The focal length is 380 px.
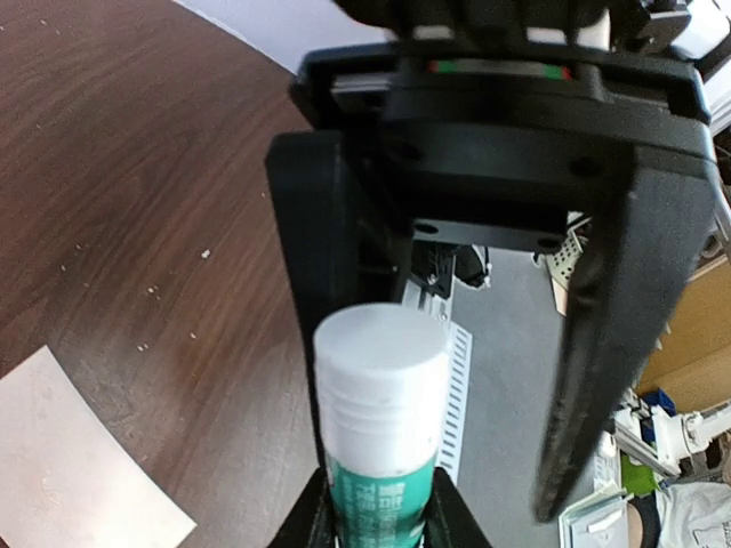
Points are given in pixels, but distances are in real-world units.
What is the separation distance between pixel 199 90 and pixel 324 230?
43.9 centimetres

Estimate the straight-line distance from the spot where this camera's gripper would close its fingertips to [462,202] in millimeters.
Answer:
83

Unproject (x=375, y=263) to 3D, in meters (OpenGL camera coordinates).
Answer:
(0.000, 0.007, -0.114)

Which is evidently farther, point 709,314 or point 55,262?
point 709,314

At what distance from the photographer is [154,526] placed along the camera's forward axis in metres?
0.191

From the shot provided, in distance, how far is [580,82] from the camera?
62 millimetres

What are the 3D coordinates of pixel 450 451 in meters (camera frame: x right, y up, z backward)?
(0.077, -0.171, -0.367)

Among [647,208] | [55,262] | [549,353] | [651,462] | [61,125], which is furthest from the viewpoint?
[651,462]

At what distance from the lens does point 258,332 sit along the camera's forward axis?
31.0 cm

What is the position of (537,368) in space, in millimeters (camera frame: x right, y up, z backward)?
(242, -124, -535)

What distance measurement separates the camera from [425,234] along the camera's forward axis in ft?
0.413

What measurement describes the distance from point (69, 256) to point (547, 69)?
32.1 centimetres

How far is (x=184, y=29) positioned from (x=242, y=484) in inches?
22.83

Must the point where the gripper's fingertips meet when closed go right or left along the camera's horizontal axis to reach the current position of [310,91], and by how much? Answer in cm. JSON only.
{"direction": "left", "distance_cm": 1.7}

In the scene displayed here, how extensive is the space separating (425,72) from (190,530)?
0.929 ft

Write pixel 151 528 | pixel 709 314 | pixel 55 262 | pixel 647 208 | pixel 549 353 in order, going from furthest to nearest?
pixel 709 314, pixel 549 353, pixel 55 262, pixel 151 528, pixel 647 208

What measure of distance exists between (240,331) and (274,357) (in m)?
0.036

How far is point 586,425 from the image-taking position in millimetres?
66

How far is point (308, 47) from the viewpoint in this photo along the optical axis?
543 millimetres

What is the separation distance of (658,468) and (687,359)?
1872 millimetres

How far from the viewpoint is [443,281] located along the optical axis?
0.477 metres

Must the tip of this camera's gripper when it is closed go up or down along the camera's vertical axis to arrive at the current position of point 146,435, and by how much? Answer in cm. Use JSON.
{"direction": "down", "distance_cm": 5.0}

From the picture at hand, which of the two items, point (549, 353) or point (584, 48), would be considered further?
point (549, 353)

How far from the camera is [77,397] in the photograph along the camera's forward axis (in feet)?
0.652

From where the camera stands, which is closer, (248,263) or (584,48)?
(584,48)

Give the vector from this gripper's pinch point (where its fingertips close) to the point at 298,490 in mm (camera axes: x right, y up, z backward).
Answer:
(-61, -105, -172)

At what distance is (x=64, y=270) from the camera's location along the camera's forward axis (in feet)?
0.746
